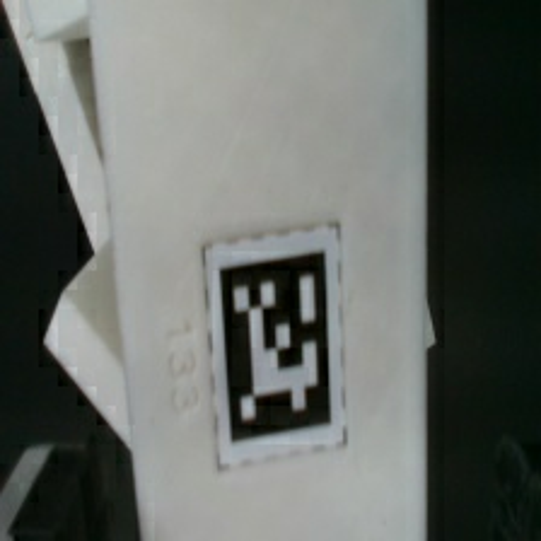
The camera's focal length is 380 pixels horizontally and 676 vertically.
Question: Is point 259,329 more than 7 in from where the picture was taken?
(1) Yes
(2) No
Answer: 2

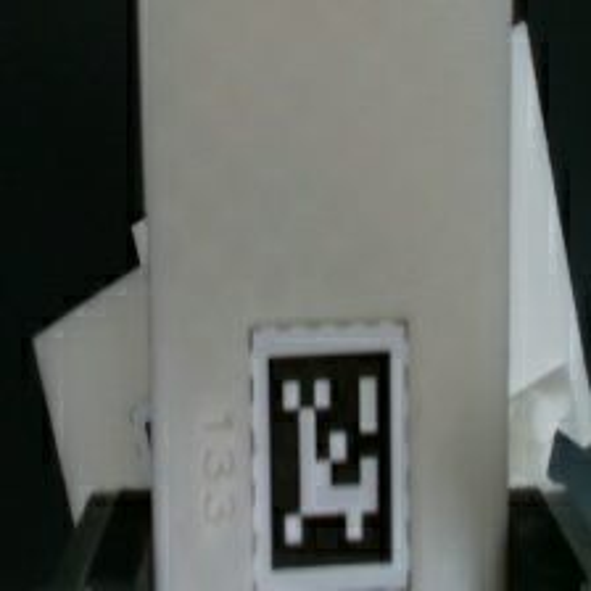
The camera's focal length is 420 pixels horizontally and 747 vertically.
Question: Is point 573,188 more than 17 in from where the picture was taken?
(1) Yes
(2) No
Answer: 2

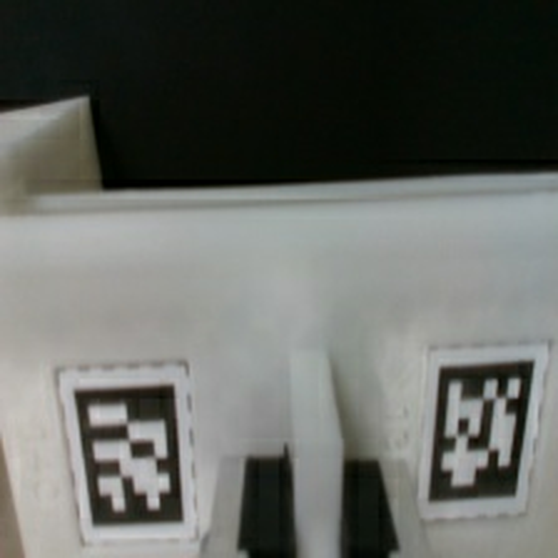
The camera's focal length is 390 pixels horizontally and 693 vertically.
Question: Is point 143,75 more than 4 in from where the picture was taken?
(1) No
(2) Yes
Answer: 2

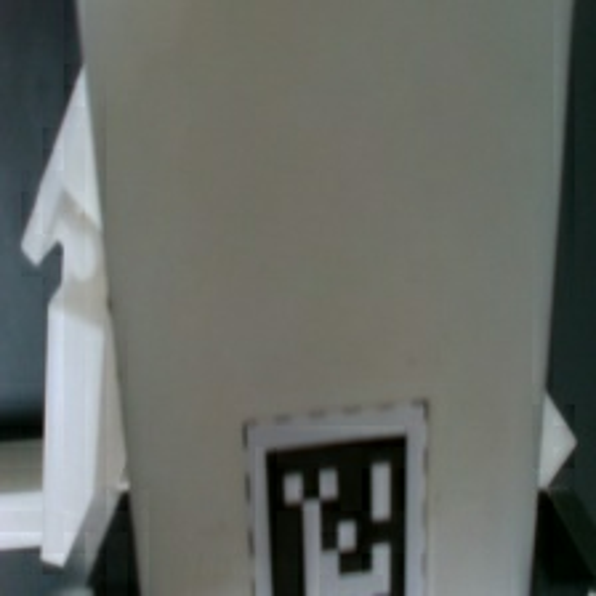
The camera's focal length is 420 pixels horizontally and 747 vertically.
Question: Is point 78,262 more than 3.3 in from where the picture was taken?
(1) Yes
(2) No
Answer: 1

